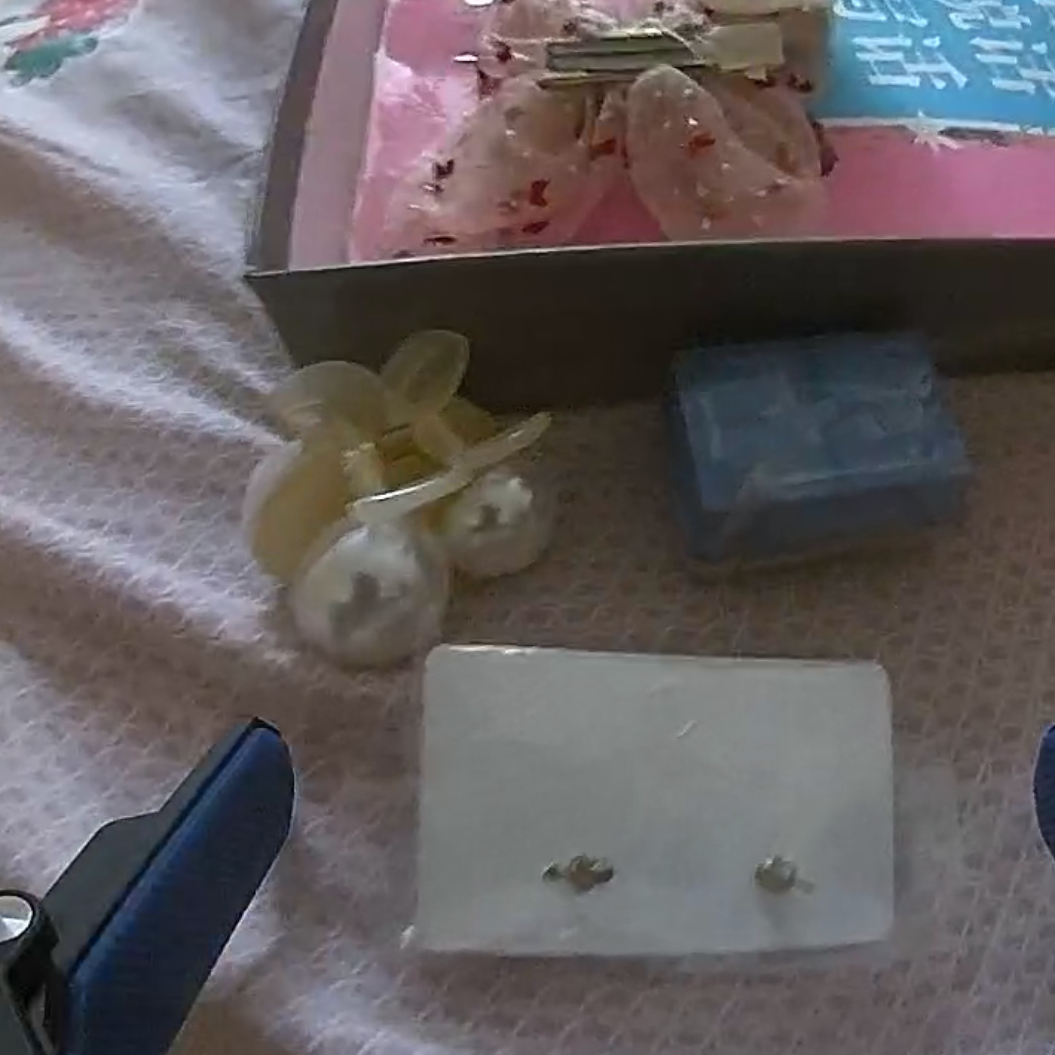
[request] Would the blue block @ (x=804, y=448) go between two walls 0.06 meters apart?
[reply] yes
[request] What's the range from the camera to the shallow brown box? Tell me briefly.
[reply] The shallow brown box sits 0.134 meters from the camera.
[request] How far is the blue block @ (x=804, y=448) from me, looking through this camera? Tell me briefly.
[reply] In this image, the depth of the blue block @ (x=804, y=448) is roughly 0.127 meters.
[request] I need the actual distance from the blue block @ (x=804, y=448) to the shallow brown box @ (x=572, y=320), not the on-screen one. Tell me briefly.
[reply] The 3D distance between the blue block @ (x=804, y=448) and the shallow brown box @ (x=572, y=320) comes to 0.039 meters.
